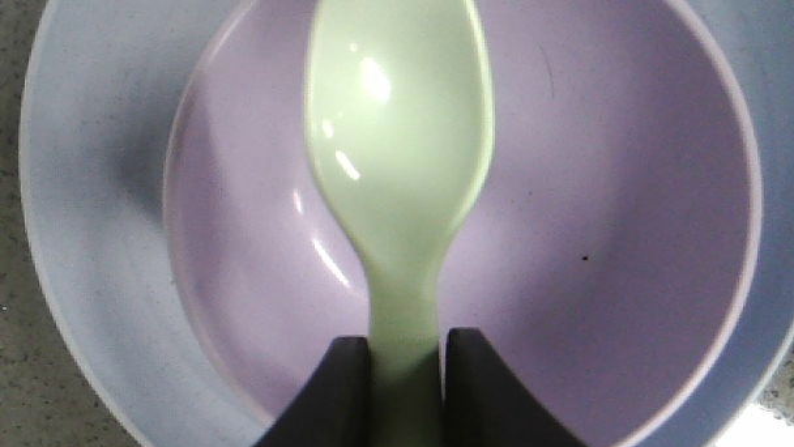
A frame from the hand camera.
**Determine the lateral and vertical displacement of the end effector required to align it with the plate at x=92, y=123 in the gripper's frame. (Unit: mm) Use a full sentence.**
To line the gripper up with the plate at x=92, y=123 in its own frame, it should move 90mm to the left and 26mm up.

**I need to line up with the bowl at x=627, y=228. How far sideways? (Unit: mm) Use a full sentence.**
Relative to the jaws, the side-to-side position of the bowl at x=627, y=228 is 60mm to the right.

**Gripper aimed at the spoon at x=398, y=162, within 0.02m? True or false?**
false

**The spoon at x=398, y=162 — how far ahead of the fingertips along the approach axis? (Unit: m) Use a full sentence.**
Along the tool axis, the spoon at x=398, y=162 sits beyond the tool tip by 0.022m.

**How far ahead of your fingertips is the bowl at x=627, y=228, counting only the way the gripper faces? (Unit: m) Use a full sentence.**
The remaining forward travel before the fingers are even with the bowl at x=627, y=228 is 0.056m.

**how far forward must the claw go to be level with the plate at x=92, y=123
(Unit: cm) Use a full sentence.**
The plate at x=92, y=123 lies ahead of the gripper tips, along the gripper axis, by 8.8cm.

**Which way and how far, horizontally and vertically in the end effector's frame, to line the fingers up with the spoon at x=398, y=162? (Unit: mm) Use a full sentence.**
To center the spoon at x=398, y=162 on the tool axis, the gripper moves 1mm to the left and 34mm up.

